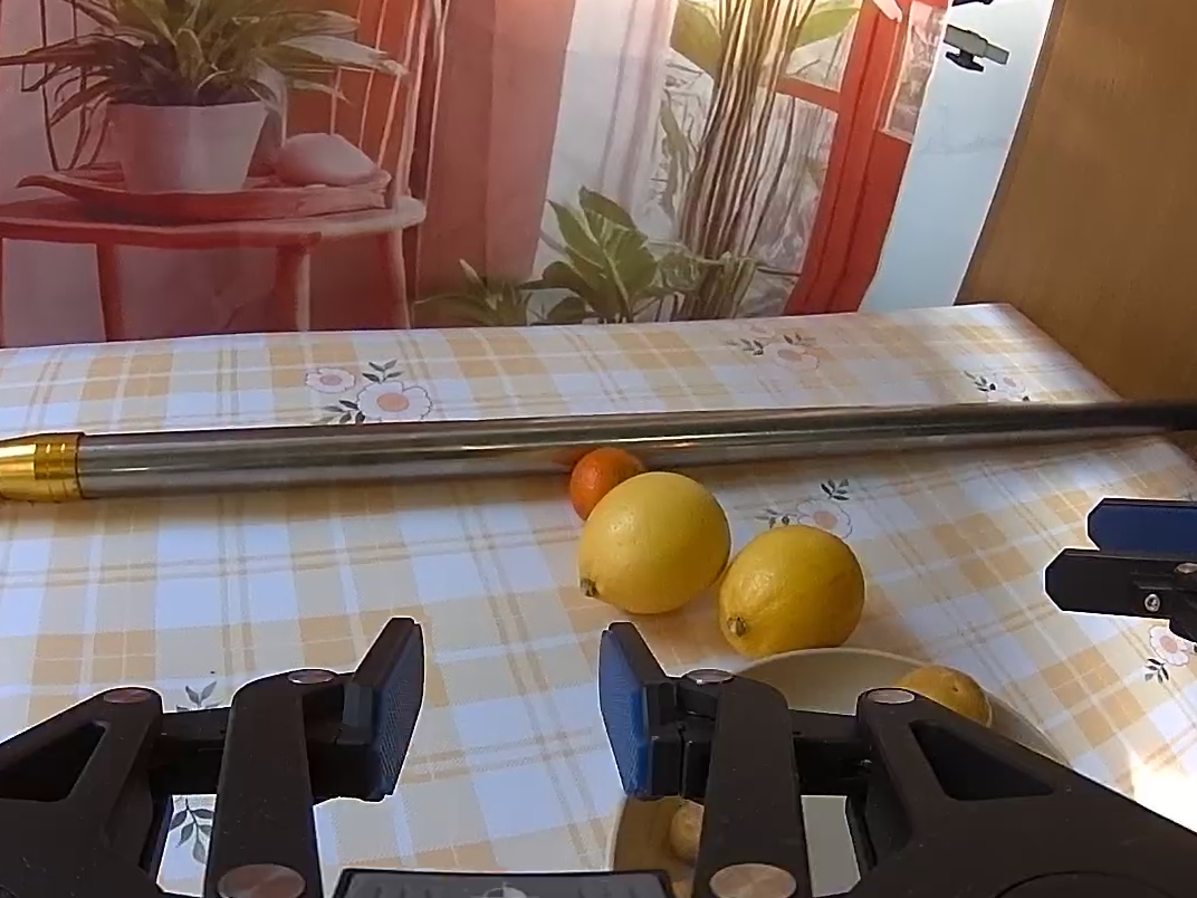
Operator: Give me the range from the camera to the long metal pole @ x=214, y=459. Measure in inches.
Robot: 13.7 in.
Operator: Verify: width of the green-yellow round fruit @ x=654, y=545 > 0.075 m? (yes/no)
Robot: No.
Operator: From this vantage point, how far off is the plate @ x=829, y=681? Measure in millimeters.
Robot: 292 mm.
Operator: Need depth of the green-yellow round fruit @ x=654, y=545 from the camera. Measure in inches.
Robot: 12.2 in.
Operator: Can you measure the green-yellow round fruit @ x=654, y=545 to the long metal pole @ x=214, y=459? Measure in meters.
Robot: 0.188 m.
